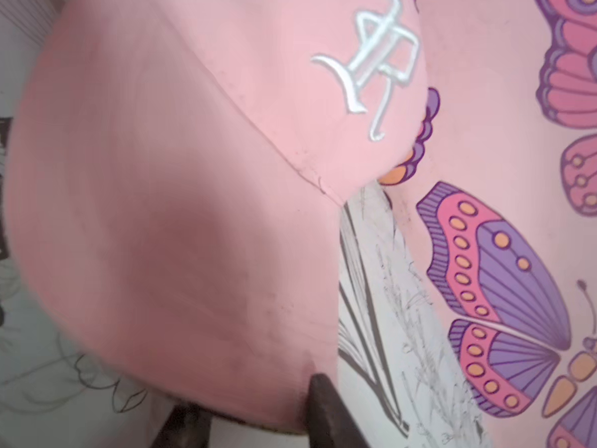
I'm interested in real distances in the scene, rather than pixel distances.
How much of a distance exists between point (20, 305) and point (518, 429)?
422 millimetres

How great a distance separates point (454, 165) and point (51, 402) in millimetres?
327

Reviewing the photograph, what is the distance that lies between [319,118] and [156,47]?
0.201 feet

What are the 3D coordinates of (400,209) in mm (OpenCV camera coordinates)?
(101, -15, 355)

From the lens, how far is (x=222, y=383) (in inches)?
3.74

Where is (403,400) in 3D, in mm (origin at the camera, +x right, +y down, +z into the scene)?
(66, 107, 237)

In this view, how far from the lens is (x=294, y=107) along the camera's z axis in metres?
0.12

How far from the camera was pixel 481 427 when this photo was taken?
1.077 feet

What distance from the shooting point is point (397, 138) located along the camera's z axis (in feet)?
0.48

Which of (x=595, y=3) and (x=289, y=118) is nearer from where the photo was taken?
(x=289, y=118)

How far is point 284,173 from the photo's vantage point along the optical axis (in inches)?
5.03

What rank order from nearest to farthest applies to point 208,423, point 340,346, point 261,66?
point 208,423
point 261,66
point 340,346

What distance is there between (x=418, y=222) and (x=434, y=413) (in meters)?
0.16

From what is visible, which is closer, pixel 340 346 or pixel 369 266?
pixel 340 346

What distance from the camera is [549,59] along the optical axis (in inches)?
10.75

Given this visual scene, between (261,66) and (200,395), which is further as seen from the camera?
(261,66)

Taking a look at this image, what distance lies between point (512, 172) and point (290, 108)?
0.26 m

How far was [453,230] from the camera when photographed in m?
0.34

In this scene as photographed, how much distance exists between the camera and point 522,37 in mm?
276

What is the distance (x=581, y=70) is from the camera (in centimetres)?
26.8

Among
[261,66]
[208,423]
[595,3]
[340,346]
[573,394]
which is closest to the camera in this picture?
[208,423]

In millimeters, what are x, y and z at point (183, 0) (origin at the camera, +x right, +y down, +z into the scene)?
(-37, -66, 100)

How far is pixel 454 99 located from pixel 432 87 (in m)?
0.02
